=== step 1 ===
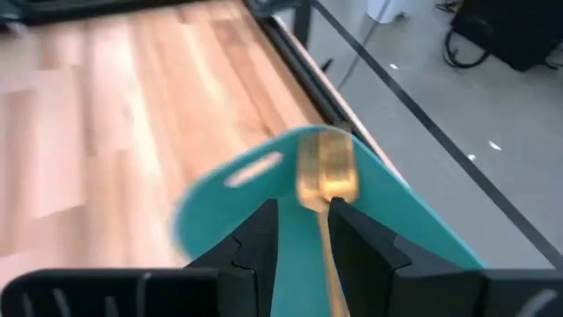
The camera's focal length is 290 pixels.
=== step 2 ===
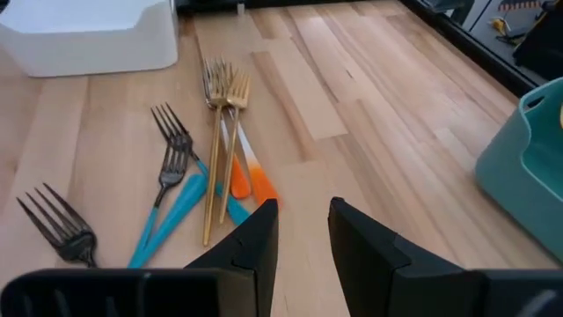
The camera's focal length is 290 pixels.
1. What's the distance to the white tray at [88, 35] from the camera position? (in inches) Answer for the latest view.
about 12.0 inches
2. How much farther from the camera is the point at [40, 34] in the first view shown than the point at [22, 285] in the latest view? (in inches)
13.8 inches
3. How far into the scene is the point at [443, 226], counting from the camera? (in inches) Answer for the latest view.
about 9.8 inches
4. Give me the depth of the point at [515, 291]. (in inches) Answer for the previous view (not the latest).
about 1.4 inches
